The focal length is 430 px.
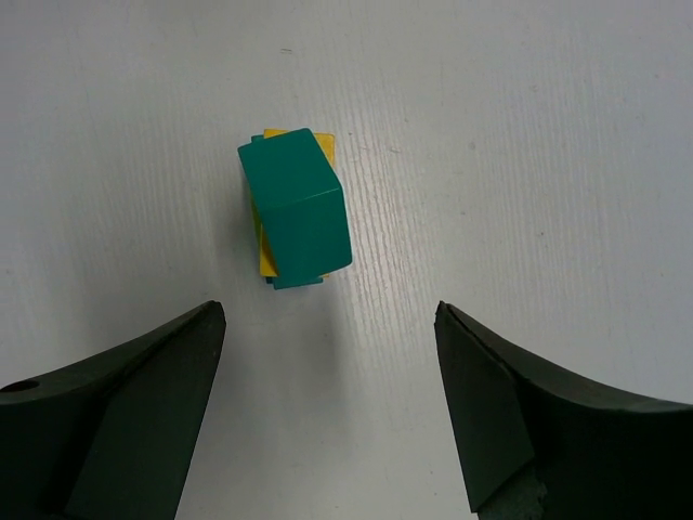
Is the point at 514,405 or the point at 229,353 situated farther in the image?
the point at 229,353

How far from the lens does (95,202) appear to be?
22.6cm

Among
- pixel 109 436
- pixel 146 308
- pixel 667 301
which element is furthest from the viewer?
pixel 667 301

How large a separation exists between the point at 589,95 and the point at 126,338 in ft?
1.028

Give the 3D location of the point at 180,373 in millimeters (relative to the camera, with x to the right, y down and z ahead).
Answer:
(-44, 28, 111)

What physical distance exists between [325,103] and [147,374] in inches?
7.54

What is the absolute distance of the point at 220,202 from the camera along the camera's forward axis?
9.26 inches

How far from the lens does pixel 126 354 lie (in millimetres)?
95

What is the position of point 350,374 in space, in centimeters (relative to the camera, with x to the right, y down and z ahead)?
(0.2, 6.4, 25.0)

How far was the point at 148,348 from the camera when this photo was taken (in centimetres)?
9.9

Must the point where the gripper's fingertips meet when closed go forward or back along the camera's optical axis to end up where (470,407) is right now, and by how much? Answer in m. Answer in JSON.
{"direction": "back", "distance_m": 0.041}

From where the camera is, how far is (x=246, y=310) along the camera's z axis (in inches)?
9.44

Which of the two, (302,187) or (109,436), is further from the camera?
(302,187)

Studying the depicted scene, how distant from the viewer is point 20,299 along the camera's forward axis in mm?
222

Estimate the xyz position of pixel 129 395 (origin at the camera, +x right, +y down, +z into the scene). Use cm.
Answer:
(-4.4, 2.6, 8.5)

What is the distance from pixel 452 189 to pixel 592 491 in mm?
212

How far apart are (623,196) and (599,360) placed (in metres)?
0.107

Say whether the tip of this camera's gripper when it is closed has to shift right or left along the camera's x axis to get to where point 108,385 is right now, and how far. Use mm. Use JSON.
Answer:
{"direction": "left", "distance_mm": 39}

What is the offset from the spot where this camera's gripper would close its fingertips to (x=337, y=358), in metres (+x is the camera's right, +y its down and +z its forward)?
(0.001, 0.037, 0.099)

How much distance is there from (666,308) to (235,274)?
28.0 cm

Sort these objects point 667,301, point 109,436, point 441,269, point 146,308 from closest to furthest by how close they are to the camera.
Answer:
1. point 109,436
2. point 146,308
3. point 441,269
4. point 667,301

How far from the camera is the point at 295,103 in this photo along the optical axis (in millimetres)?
239

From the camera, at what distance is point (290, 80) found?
0.781ft

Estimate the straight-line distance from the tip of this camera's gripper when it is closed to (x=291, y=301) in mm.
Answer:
97

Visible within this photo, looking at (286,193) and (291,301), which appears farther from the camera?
(291,301)

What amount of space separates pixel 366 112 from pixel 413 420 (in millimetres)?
186

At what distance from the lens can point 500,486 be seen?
0.087m
